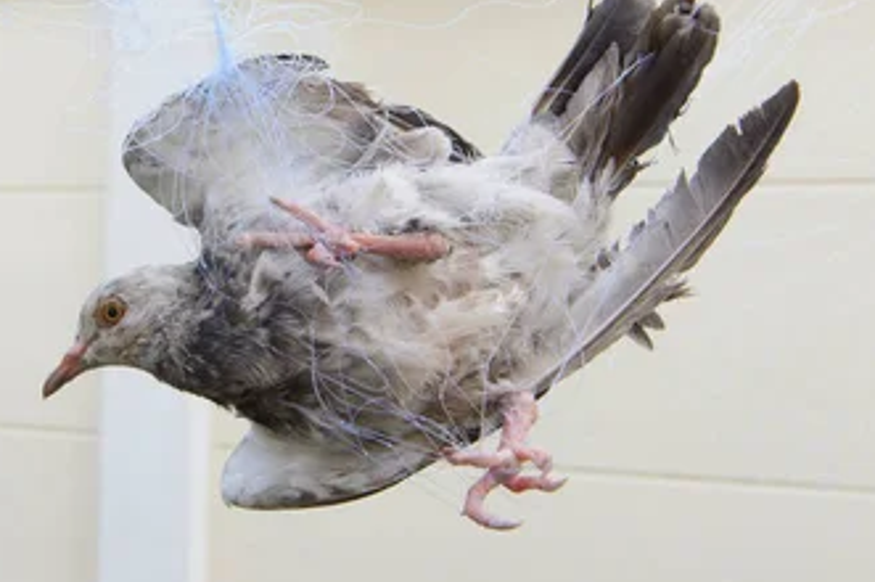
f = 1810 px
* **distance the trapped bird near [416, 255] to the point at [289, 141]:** 3 inches
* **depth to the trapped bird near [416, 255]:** 22 inches
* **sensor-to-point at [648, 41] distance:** 23 inches
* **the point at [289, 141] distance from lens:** 24 inches
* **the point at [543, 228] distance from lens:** 23 inches
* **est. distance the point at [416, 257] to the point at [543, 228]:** 2 inches
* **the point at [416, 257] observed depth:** 22 inches
